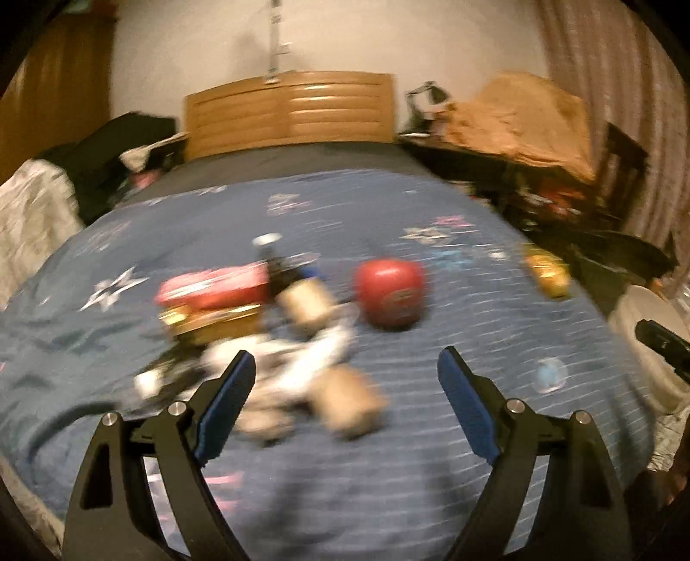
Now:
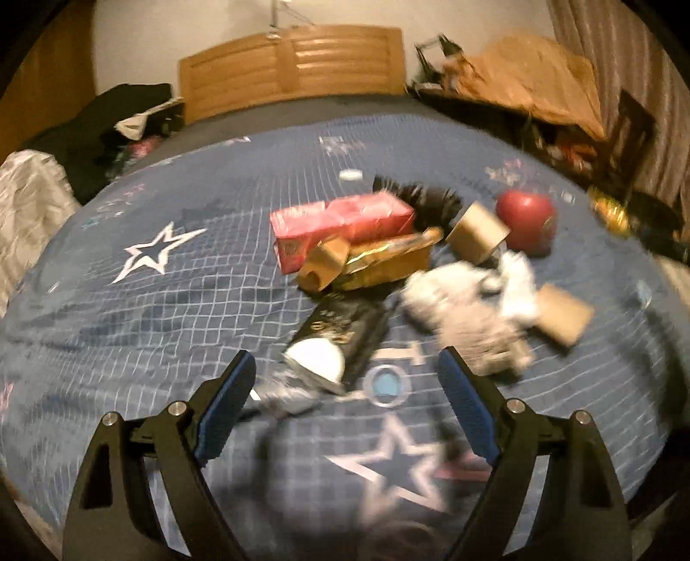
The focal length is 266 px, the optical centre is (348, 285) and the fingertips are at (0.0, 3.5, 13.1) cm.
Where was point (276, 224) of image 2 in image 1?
[168, 287]
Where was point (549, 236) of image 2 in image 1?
[407, 307]
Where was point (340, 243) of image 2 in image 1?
[185, 309]
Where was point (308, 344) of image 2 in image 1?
[148, 374]
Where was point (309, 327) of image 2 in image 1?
[154, 364]
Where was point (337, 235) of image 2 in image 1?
[187, 302]
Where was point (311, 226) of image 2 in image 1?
[184, 292]
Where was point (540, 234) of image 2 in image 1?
[384, 306]
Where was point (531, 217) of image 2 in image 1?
[378, 289]
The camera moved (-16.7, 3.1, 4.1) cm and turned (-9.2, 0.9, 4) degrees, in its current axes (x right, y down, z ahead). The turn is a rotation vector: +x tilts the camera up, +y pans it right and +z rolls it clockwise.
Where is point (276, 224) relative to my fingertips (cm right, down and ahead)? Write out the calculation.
Match in image 1: (168, 287)
Lens distortion: too large to triangulate
Depth ≈ 23.3 cm
Right of the camera ≈ -6.6 cm
Down from the camera ≈ -5.6 cm
Offset = (right, down, depth) − fingertips = (-6.6, -5.6, 23.3) − (0.0, 3.5, 13.1) = (-6.6, -9.1, 10.2) cm
Would closing now pinch that exact spot? no
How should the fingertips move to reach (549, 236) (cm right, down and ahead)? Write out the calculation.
Match in image 1: (407, 307)
Lens distortion: too large to triangulate
Depth ≈ 22.7 cm
Right of the camera ≈ 22.3 cm
Down from the camera ≈ -5.4 cm
Offset = (right, down, depth) − fingertips = (22.3, -5.4, 22.7) − (0.0, 3.5, 13.1) = (22.3, -8.9, 9.6) cm
Would closing now pinch that exact spot? no
